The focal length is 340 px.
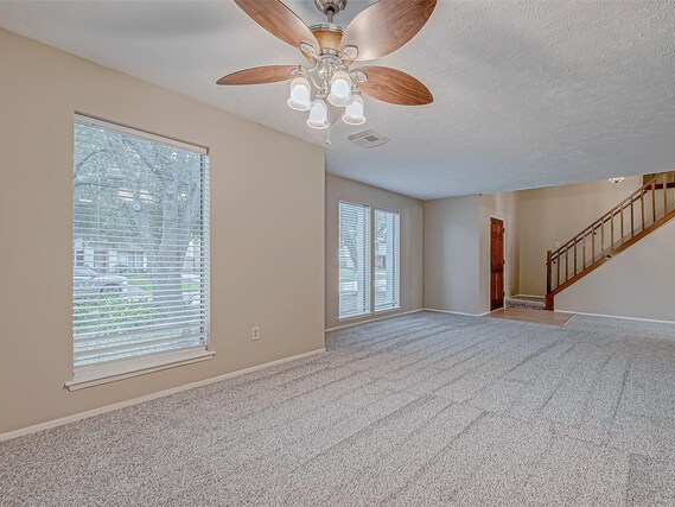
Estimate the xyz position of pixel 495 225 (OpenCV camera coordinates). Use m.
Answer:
(3.37, -0.60, 7.03)

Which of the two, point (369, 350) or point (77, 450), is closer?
point (77, 450)

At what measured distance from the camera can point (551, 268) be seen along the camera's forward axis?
719cm

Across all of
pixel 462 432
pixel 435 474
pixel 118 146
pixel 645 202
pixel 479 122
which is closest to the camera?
pixel 435 474

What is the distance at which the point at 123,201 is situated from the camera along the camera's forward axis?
2.58 metres

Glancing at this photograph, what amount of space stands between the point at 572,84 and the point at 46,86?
3585mm

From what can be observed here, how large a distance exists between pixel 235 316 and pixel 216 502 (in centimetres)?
175

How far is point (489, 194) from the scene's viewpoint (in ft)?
21.4

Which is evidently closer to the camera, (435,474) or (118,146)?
(435,474)

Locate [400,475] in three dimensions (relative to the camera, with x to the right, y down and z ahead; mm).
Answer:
(327, 1140, 1721)

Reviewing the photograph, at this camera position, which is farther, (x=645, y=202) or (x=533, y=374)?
(x=645, y=202)

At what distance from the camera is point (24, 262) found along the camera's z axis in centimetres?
217

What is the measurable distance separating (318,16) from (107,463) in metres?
2.70

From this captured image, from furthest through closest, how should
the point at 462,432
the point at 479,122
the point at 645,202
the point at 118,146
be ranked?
1. the point at 645,202
2. the point at 479,122
3. the point at 118,146
4. the point at 462,432

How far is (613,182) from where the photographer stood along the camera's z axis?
22.9 ft

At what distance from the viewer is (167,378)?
9.06 feet

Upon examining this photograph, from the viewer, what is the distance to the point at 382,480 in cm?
169

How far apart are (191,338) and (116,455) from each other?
42.6 inches

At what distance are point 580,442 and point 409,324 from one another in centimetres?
357

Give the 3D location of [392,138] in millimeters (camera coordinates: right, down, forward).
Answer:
(589, -1223, 3566)

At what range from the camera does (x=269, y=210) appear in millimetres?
3447

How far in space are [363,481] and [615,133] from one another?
381 cm

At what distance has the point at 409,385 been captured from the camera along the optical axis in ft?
9.53
